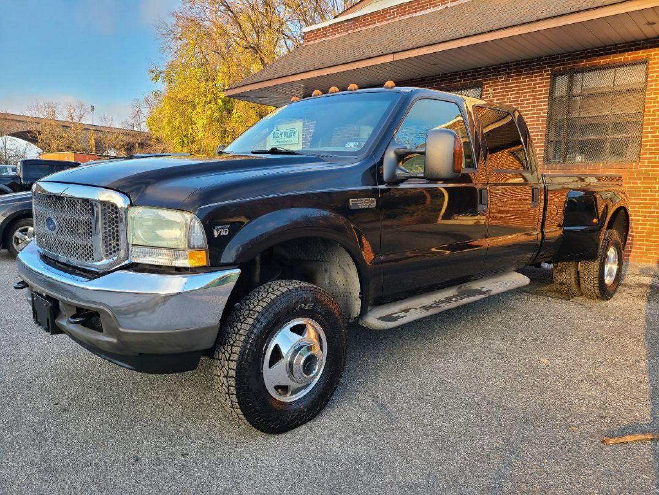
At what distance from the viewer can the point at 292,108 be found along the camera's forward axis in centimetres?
397

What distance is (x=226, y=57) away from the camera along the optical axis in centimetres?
2002

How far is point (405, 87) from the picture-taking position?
3.54 metres

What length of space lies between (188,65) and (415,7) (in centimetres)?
1177

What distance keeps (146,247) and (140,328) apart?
0.37m

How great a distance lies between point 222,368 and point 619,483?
1.89 meters

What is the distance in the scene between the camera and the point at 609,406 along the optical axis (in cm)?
288

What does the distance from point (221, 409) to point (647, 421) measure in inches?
95.1

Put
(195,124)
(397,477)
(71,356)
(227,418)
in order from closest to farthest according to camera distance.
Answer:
(397,477)
(227,418)
(71,356)
(195,124)

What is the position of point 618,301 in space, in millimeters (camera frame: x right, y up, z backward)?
(3241, -608, -5379)

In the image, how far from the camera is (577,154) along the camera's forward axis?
835cm

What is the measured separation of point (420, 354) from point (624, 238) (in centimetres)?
380

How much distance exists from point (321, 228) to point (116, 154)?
39137 mm

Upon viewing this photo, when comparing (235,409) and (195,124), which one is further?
(195,124)

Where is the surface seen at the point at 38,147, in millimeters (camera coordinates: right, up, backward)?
(-24901, 8509, -41000)

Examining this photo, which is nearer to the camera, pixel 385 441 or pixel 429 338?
pixel 385 441

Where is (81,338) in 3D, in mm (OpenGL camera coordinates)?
(-1200, -440, -2322)

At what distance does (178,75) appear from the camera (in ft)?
64.7

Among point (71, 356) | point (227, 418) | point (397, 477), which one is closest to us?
point (397, 477)

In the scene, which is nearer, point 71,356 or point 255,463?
point 255,463

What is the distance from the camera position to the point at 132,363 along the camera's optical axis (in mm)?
2248

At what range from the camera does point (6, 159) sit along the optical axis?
3756 cm

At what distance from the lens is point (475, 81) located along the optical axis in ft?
30.9
